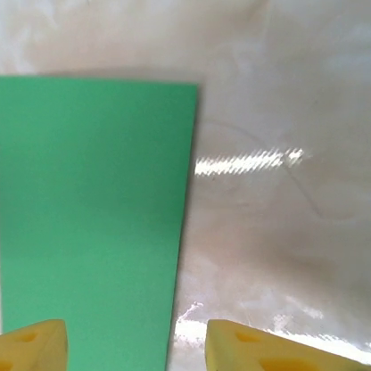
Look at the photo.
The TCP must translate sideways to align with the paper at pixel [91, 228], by 2 centimetres left.
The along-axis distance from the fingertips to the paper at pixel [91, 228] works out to 6 centimetres.
